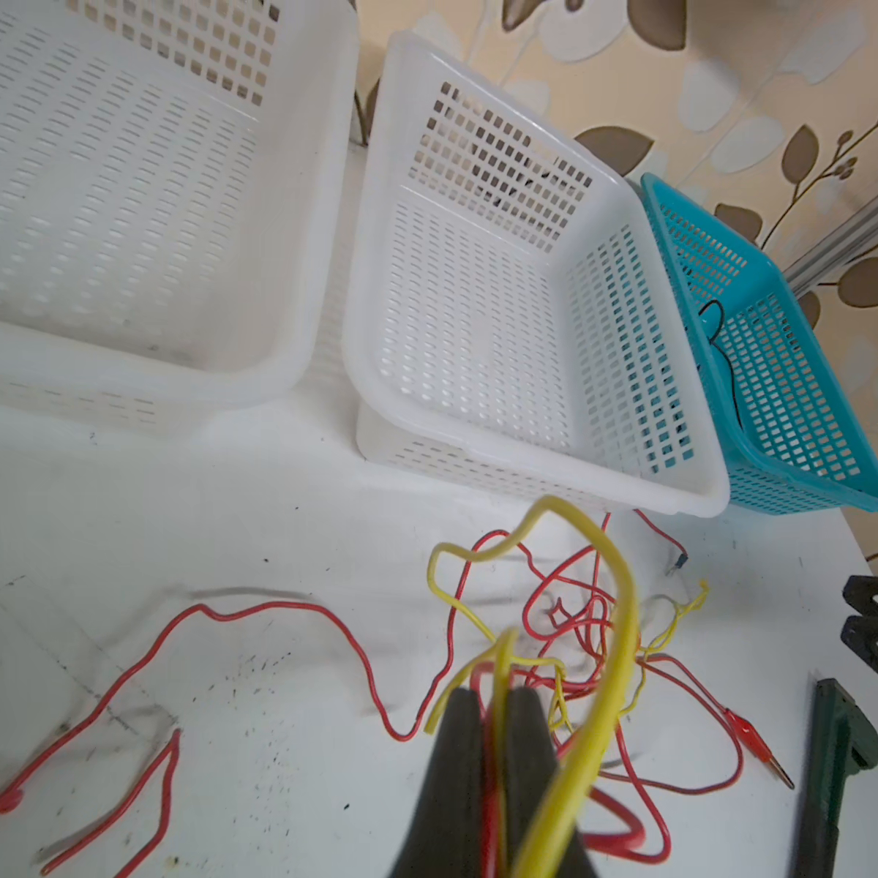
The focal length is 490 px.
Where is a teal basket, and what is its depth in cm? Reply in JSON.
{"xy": [781, 397], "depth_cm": 59.2}
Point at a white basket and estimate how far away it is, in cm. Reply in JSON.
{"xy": [522, 367], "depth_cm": 42.8}
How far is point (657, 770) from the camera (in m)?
0.321
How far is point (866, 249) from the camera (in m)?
0.729
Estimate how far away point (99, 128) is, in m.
0.310
